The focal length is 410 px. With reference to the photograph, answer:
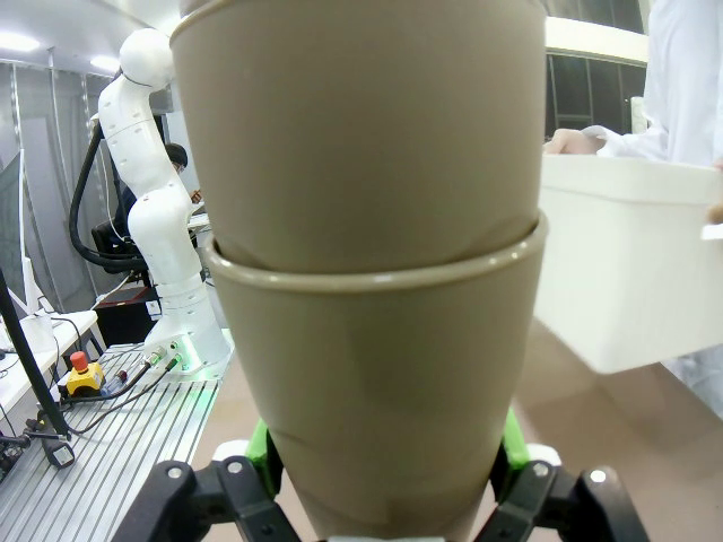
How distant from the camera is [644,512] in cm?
25.3

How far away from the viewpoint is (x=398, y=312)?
76 millimetres

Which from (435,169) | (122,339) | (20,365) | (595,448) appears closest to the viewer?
(435,169)

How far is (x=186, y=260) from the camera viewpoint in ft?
2.53

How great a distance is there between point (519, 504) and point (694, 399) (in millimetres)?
457

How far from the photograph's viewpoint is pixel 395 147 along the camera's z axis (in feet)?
0.20

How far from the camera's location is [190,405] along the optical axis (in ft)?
2.39

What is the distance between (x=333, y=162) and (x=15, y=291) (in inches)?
41.27

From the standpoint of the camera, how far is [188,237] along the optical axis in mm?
767

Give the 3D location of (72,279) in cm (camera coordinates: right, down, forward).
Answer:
(-314.2, -5.6, 361.4)

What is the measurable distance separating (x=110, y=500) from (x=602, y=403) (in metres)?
0.72

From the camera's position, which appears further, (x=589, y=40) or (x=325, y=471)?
(x=589, y=40)

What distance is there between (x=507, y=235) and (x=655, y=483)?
37.6cm

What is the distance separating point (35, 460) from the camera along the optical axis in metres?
0.55

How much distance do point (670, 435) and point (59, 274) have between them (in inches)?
181.47

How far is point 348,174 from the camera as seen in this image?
0.06 m

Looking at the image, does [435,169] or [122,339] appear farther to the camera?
[122,339]

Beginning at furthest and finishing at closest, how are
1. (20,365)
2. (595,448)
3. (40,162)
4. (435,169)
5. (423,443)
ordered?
1. (40,162)
2. (20,365)
3. (595,448)
4. (423,443)
5. (435,169)

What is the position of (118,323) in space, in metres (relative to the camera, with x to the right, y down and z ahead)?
(-1.417, 0.225, 2.048)

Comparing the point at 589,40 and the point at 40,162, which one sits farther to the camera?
the point at 589,40

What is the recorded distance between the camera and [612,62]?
541.8 centimetres

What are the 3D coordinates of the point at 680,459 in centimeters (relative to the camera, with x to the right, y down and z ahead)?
(32.1, 17.6, 29.0)

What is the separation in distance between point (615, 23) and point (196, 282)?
7652 millimetres
